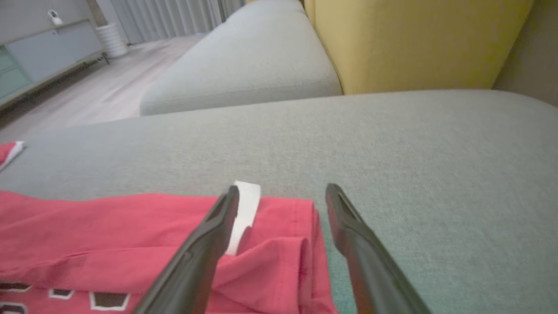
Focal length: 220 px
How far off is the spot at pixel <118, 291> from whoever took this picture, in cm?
That's 15.2cm.

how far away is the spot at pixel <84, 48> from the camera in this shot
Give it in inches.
About 86.8in from the camera.

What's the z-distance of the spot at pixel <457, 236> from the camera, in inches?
The spot at pixel <457, 236> sits about 6.3in away.

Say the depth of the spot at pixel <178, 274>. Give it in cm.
Somewhere near 6.3cm.

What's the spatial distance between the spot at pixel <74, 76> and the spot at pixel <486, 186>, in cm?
Looks like 350.0cm.

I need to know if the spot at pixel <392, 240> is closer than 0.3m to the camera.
yes

